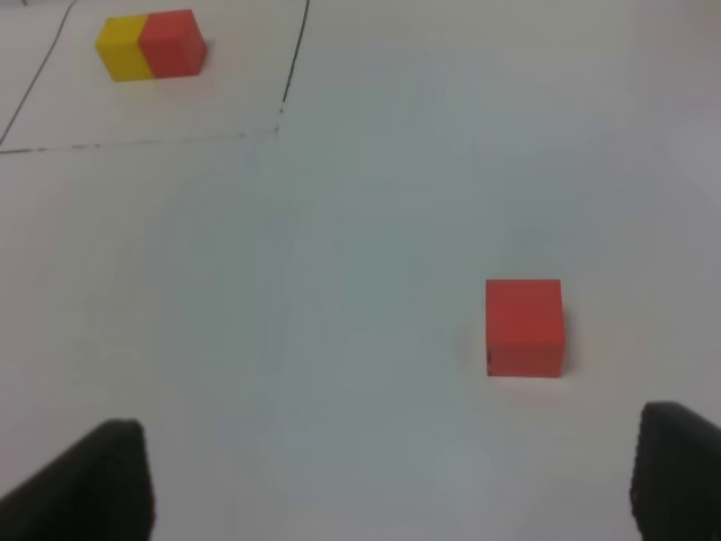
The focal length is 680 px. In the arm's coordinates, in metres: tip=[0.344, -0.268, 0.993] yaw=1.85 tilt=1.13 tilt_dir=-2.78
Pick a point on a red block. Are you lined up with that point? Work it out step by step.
Red block: pixel (524, 309)
Going straight down, the gripper lands: below the picture
Gap right in the picture ≈ 0.057 m
Gap up in the picture ≈ 0.164 m
Picture right, in the arm's axes = (cos(yaw), sin(yaw)) = (cos(1.85), sin(1.85)) = (-0.276, 0.961)
Picture up, in the arm's axes = (-sin(yaw), cos(yaw)) = (-0.961, -0.276)
Move = gap right × picture right + gap up × picture up = 0.057 × (-0.276, 0.961) + 0.164 × (-0.961, -0.276) = (-0.173, 0.010) m
Goal = tip + move = (0.344, -0.268) + (-0.173, 0.010) = (0.171, -0.258) m
Distance to move = √((-0.173)² + 0.010²) = 0.173 m
Lined up (within 0.02 m)? 0.173 ≥ 0.02, so no
